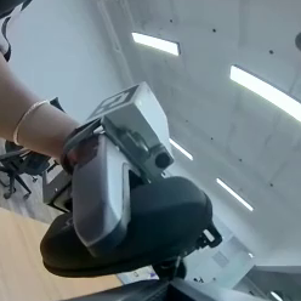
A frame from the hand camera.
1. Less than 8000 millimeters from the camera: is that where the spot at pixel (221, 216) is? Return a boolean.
true
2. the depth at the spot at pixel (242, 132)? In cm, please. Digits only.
377.2
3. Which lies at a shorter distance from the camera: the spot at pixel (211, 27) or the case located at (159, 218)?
case located at (159, 218)
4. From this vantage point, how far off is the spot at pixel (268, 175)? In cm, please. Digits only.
366.1
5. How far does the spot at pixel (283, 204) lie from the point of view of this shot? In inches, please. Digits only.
143.3
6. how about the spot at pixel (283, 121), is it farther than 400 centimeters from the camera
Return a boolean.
false
